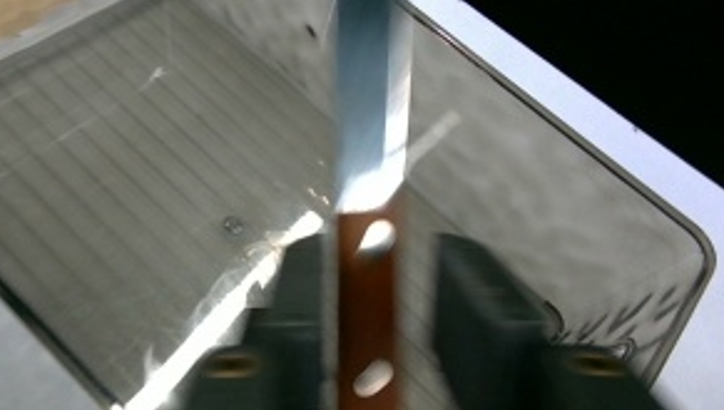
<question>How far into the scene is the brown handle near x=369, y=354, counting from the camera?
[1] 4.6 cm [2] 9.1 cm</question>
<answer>2</answer>
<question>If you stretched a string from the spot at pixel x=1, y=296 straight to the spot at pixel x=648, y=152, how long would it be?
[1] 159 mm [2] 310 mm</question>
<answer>2</answer>
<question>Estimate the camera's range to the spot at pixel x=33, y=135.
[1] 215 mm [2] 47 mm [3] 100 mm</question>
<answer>1</answer>
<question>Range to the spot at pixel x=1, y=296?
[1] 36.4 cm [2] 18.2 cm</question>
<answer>2</answer>
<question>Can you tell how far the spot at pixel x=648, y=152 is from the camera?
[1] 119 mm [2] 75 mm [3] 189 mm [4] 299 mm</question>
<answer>4</answer>
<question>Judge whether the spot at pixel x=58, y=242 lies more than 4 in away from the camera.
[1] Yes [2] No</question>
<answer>1</answer>
